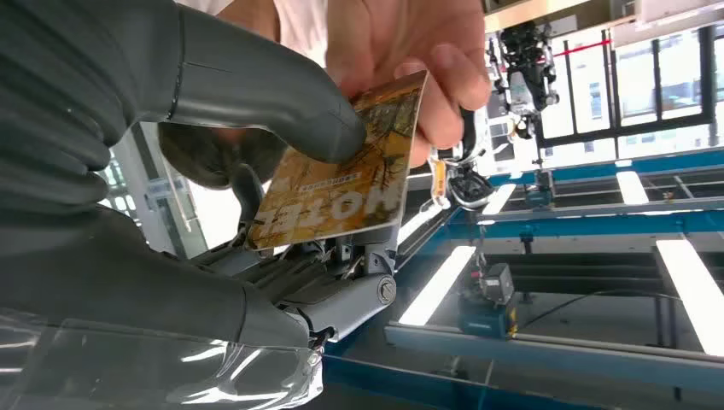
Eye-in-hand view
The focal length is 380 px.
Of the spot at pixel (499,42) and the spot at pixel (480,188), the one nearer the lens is the spot at pixel (480,188).
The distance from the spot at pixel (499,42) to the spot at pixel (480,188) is 127 cm.
